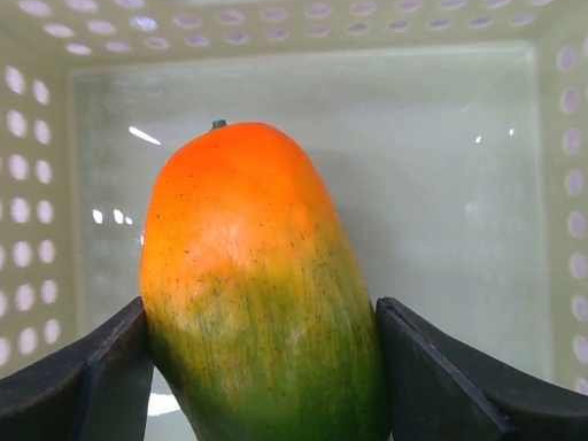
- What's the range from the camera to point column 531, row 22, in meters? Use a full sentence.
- The estimated depth of point column 531, row 22 from the camera is 0.183 meters.
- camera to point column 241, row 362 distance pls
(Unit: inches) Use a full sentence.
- The camera sees point column 241, row 362 at a depth of 4.4 inches.
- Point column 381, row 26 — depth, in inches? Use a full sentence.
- The distance between the lens and point column 381, row 26 is 7.1 inches.
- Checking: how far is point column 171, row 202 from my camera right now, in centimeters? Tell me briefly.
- Point column 171, row 202 sits 12.5 centimeters from the camera.
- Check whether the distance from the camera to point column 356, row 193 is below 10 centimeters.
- No
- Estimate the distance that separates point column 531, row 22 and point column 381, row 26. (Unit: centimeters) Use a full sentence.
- A straight line from point column 531, row 22 to point column 381, row 26 would be 5.4 centimeters long.
